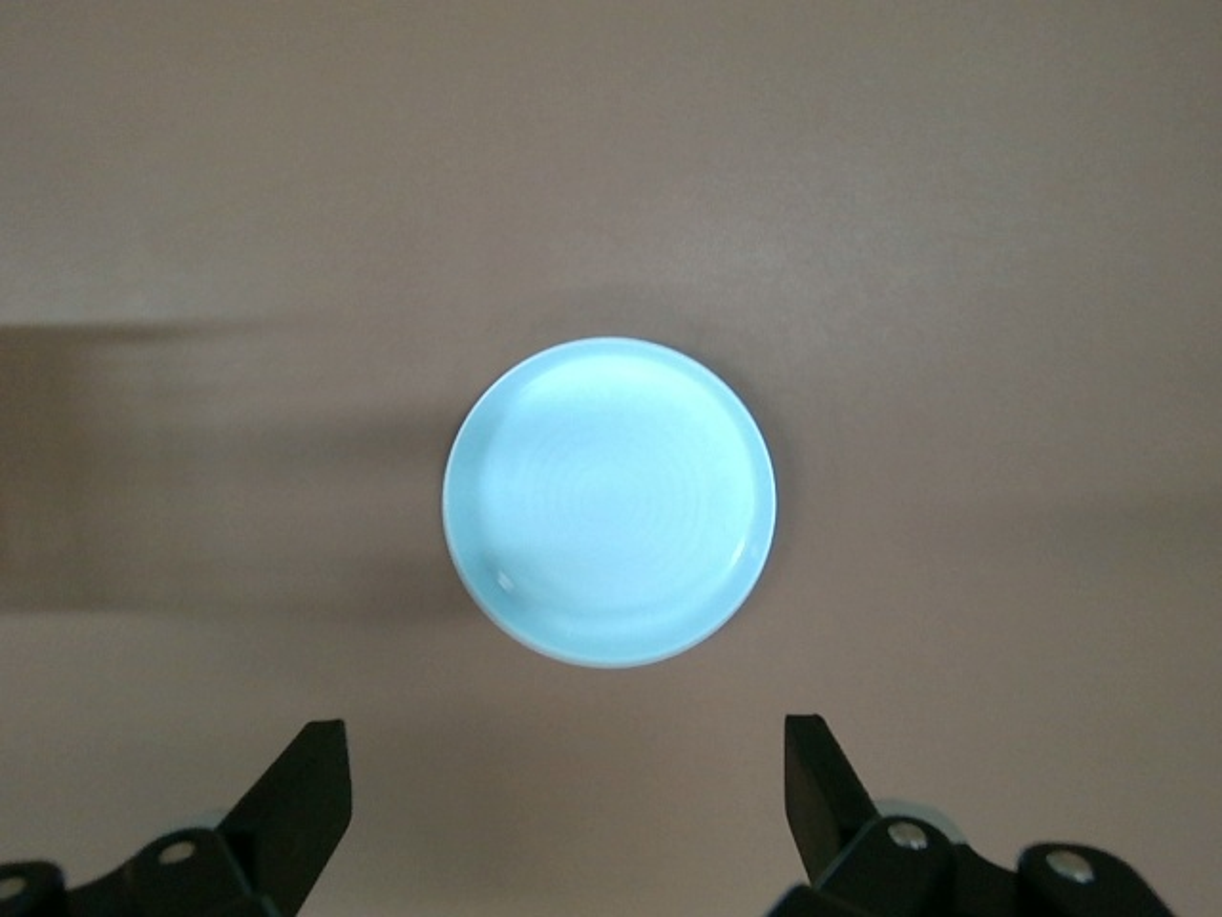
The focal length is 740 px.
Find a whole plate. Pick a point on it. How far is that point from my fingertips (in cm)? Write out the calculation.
Where the fingertips would meet: at (567, 730), depth: about 16.4 cm
Whole plate: at (608, 497), depth: about 42.0 cm
Forward = object depth - fingertip depth = 42.0 - 16.4 = 25.6 cm
Right of the fingertips: about 0.6 cm
Down from the fingertips: about -3.9 cm
Total distance = sqrt(forward^2 + right^2 + down^2) = sqrt(25.6^2 + 0.6^2 + (-3.9)^2) = 25.9 cm
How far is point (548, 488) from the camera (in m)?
0.419
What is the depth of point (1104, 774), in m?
0.438
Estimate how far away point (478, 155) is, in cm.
39.6
